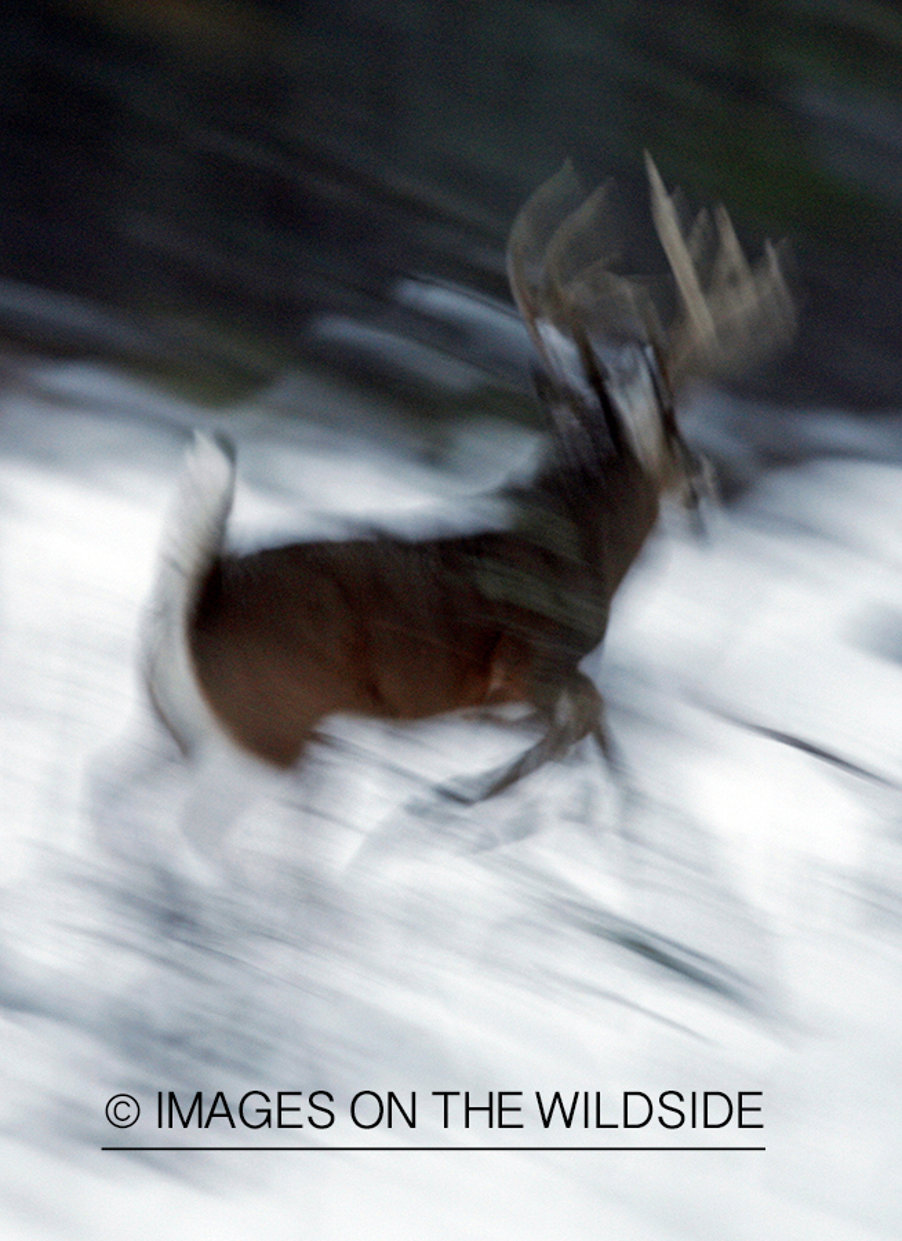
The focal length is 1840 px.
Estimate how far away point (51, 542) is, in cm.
288.4
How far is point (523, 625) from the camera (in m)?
2.877
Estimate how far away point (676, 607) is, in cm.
295.8
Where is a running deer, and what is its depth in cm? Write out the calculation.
Location: (493, 578)
Edge pixels: (184, 749), (774, 253)
Size in pixels = sqrt((774 - 184)**2 + (749 - 253)**2) = 771 px
Actual size ~ 120.0 cm
Distance from the camera = focal length * actual size / size in pixels = 1840 * 120.0 / 771 = 286.4 cm
